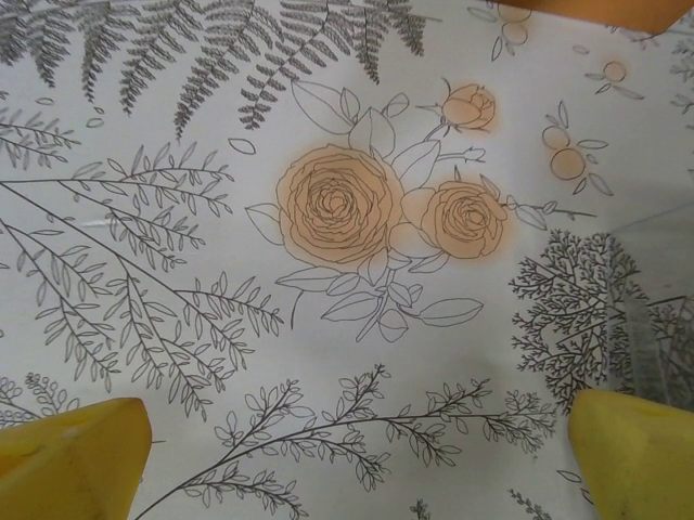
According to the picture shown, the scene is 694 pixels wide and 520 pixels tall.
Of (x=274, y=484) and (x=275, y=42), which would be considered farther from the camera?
(x=275, y=42)

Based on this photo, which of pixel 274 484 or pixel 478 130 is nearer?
pixel 274 484

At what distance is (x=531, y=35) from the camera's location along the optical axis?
0.499 ft

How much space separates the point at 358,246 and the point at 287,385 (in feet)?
0.154

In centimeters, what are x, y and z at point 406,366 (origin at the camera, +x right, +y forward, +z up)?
(1.7, 12.8, -3.2)

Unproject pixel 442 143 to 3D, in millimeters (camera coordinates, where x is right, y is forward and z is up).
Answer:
(31, 141, 39)

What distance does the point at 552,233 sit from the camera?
0.140m

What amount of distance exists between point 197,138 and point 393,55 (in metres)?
0.072

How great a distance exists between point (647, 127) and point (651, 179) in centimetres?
2.0

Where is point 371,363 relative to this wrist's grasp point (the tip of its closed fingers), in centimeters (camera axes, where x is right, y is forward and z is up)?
(0.4, 3.3, 0.3)

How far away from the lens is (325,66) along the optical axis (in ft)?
0.467

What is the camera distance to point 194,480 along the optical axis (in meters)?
0.117

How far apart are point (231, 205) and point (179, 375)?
0.173ft

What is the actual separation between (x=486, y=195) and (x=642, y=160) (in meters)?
0.060

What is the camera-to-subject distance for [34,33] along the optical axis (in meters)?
0.135

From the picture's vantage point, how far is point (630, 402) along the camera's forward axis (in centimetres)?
8.2

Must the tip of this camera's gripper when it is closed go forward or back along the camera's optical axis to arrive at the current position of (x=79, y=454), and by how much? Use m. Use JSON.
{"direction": "back", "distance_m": 0.021}

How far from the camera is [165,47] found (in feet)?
0.454

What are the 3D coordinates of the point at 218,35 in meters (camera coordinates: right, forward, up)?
(-0.044, 0.141, 0.076)

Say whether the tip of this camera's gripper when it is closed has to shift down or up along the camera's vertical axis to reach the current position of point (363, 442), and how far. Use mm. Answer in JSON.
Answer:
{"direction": "down", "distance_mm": 19}

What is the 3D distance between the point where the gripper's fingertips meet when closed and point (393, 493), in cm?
4.4

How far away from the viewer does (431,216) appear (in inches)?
5.38

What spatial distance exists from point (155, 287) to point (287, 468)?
65 millimetres

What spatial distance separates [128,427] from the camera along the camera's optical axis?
87mm
